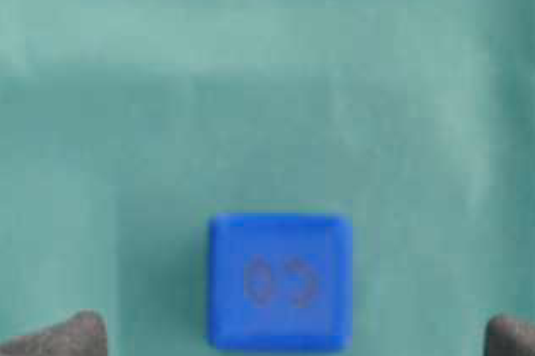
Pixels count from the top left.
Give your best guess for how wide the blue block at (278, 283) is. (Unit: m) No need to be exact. 0.04 meters
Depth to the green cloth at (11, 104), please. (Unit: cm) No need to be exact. 34 centimeters
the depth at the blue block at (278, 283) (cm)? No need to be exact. 30 centimeters
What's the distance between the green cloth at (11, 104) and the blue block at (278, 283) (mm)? 110 millimeters
